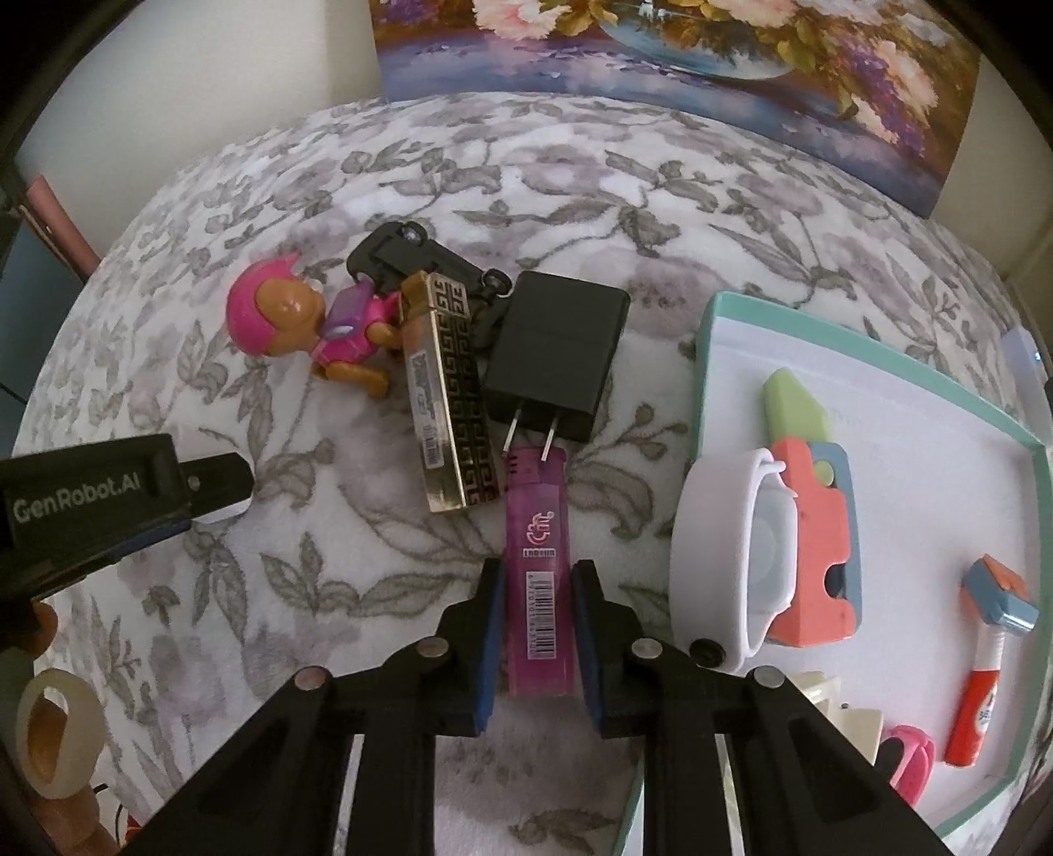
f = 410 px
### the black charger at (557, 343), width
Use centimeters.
3.6

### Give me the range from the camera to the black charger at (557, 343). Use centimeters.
12.4

